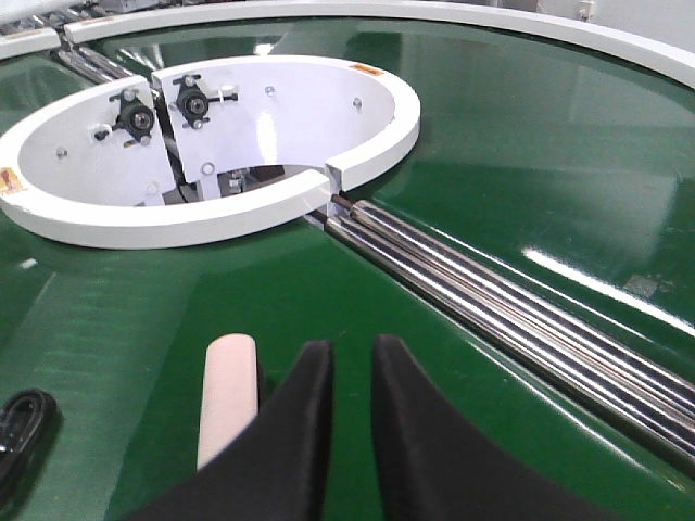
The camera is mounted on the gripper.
Of the point at 293,426 and the point at 75,87, the lower depth value goes to the point at 293,426.
Of the point at 47,399 and the point at 356,502, the lower depth value goes to the point at 356,502.
Of the point at 152,110 and the point at 595,418, the lower depth value goes to the point at 595,418.
The picture puts the point at 444,84 at a depth of 1.038 m.
